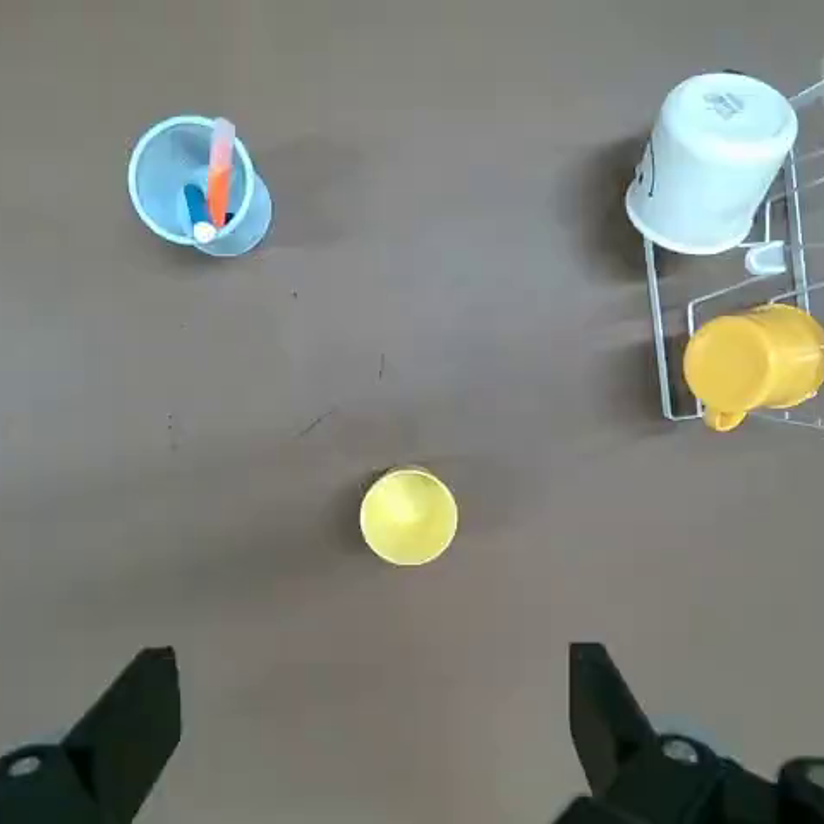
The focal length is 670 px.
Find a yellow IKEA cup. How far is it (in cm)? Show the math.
Location: (759, 359)
Edge pixels: (740, 315), (775, 408)
Apparent size = sqrt((775 - 740)^2 + (408 - 315)^2) = 99 px
Real size ≈ 6.8 cm
Distance = focal length * real size / apparent size = 670 * 6.8 / 99 = 46.0 cm
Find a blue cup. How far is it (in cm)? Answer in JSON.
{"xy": [170, 153], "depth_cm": 49.6}
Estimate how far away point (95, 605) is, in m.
0.605
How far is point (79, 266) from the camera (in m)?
0.571
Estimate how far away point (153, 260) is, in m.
0.572
